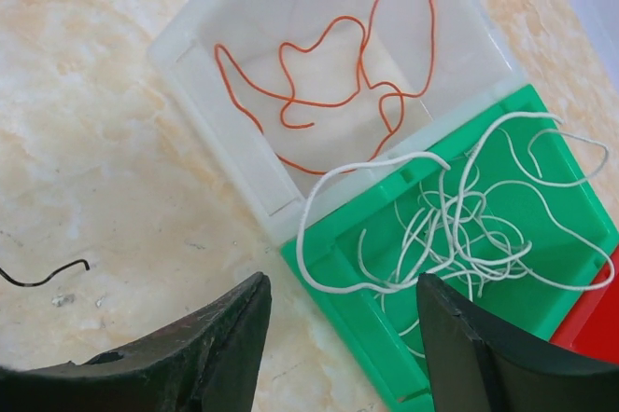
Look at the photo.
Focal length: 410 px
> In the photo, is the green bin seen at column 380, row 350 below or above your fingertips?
Below.
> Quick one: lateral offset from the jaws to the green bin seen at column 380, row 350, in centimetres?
Right 1.7 centimetres.
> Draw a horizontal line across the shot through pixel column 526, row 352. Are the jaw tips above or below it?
Above.
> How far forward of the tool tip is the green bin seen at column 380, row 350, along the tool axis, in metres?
Approximately 0.006 metres.
